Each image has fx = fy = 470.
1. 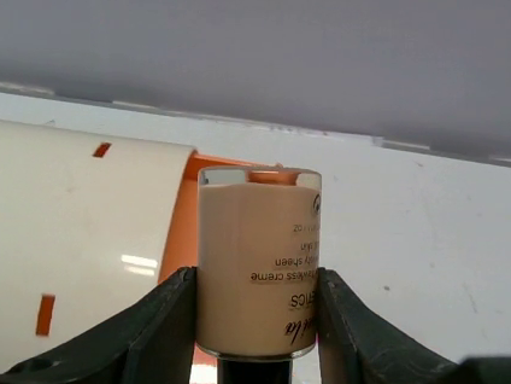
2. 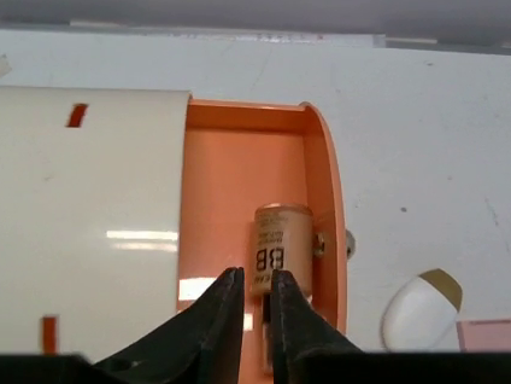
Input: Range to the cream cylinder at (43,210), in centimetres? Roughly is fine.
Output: 22
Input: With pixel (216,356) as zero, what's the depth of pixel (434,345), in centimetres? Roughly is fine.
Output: 38
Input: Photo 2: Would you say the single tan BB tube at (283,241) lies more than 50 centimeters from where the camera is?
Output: No
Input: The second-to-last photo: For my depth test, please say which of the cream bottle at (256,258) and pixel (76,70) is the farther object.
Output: pixel (76,70)
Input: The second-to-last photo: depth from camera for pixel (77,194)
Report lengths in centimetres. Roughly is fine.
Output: 28
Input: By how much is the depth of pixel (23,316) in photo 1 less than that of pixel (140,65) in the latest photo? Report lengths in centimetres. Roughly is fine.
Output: 30
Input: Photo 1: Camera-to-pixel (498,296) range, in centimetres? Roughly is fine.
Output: 57
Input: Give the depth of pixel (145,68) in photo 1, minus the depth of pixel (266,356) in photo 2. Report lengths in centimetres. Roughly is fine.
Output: 36
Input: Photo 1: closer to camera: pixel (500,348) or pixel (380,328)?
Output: pixel (380,328)
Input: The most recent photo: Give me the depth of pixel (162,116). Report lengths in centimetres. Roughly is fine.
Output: 26
